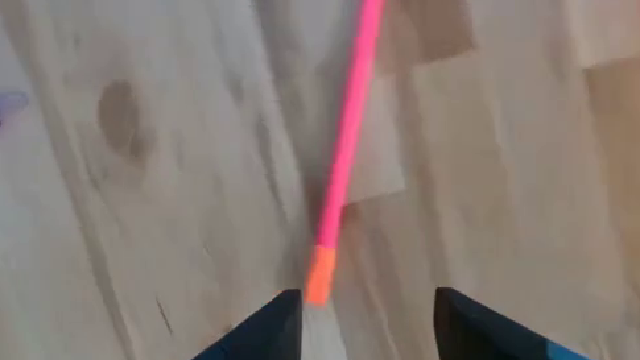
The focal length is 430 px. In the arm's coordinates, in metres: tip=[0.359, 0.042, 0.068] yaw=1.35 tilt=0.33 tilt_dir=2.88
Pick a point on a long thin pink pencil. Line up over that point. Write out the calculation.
Long thin pink pencil: at (320, 278)
Spot straight below the gripper: (355, 271)
Error right in the picture ≈ -0.015 m
Error up in the picture ≈ -0.002 m
Picture right, in the arm's axes = (cos(yaw), sin(yaw)) = (cos(1.35), sin(1.35)) = (0.219, 0.976)
Picture up, in the arm's axes = (-sin(yaw), cos(yaw)) = (-0.976, 0.219)
Move = error right × picture right + error up × picture up = -0.015 × (0.219, 0.976) + (-0.002) × (-0.976, 0.219) = (-0.001, -0.015) m
New position = tip + move = (0.359, 0.042) + (-0.001, -0.015) = (0.358, 0.027) m
Length of the move = √((-0.001)² + (-0.015)²) = 0.015 m
Lined up before moving (within 0.02 m)? 0.015 < 0.02, so yes
